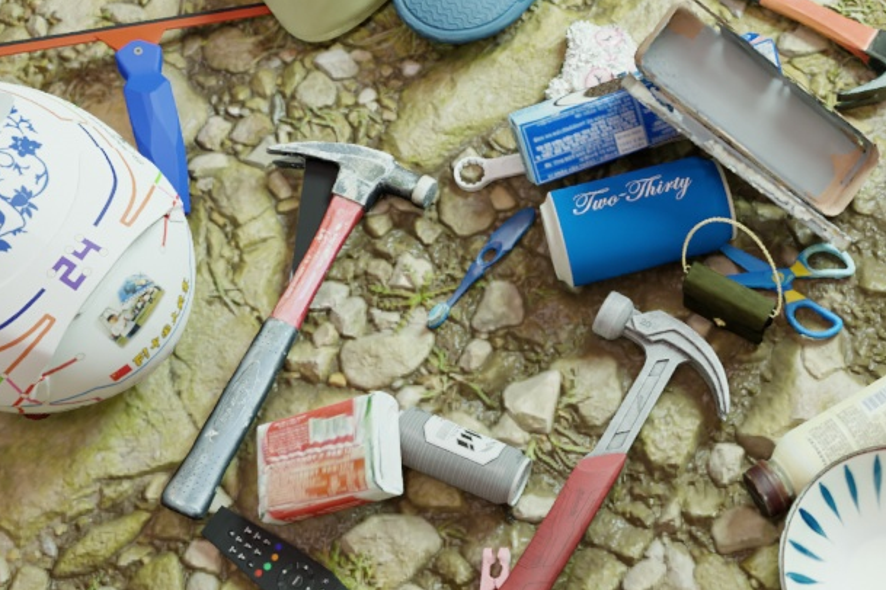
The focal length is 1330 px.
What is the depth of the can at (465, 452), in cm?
101.2
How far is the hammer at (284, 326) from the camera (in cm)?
106.5
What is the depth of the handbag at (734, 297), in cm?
99.8
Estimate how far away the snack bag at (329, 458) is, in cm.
99.4
